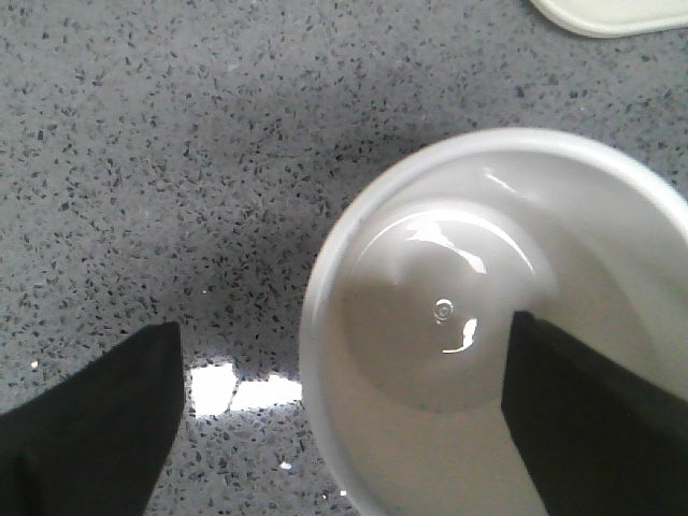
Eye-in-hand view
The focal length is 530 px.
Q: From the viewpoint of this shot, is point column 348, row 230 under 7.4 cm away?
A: no
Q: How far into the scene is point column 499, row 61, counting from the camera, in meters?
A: ~0.201 m
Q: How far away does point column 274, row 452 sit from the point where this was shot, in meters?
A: ~0.193 m
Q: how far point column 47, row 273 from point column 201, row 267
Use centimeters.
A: ~5.6 cm
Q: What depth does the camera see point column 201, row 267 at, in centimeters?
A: ~19.5 cm
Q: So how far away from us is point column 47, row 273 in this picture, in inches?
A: ~7.7 in
